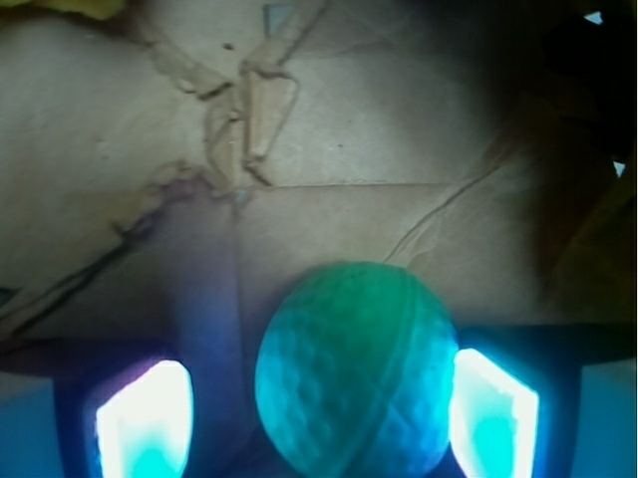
How far is the point at <415, 110> from where the picture was taken?

2.9 in

Guess how far the point at <214, 92> is from the lens.

2.5 in

distance from camera to the point at <216, 57>?

2.5 in

Need depth of the point at <165, 112> from the camera.

2.5 in

